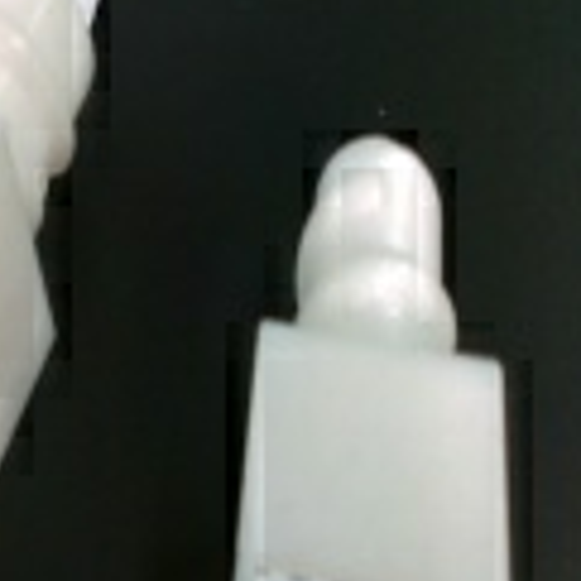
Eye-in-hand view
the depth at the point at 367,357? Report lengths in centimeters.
Looks like 9.1 cm.
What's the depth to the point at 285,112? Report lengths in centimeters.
Close to 14.6 cm.
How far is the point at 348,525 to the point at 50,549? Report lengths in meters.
Roughly 0.053 m.
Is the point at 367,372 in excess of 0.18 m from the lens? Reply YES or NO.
NO
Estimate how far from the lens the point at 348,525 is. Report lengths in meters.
Roughly 0.084 m.
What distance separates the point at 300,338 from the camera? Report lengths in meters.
Close to 0.092 m.
